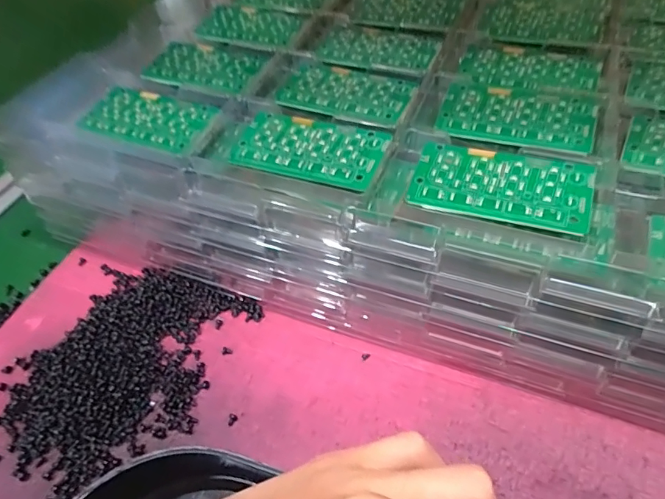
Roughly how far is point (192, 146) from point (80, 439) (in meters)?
0.184

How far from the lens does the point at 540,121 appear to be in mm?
291

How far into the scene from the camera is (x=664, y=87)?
30.9 cm

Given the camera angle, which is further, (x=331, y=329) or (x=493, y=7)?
(x=493, y=7)

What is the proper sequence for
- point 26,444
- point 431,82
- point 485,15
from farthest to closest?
1. point 485,15
2. point 431,82
3. point 26,444

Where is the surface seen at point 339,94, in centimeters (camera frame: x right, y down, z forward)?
(0.5, -10.8, 32.8)

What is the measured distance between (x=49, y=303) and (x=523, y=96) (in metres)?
0.360

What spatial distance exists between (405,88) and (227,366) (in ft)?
0.723

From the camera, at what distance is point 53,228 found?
378 millimetres

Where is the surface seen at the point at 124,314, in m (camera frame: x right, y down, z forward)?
(-0.141, 0.044, 0.325)

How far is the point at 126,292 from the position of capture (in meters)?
0.341

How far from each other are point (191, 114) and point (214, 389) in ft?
0.588

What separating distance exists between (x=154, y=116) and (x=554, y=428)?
31.4cm

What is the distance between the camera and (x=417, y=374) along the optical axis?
28.9cm

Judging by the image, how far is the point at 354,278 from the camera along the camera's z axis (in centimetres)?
28.3

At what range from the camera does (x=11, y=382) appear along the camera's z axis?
308 mm

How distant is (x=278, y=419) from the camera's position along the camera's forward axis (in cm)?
27.9

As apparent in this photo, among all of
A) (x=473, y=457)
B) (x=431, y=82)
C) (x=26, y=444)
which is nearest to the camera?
(x=473, y=457)

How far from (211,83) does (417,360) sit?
246 mm

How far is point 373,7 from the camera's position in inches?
16.49

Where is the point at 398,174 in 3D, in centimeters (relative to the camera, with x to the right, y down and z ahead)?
(4.0, -4.5, 28.1)

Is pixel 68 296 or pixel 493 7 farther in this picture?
pixel 493 7

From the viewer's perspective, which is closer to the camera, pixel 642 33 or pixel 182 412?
pixel 182 412
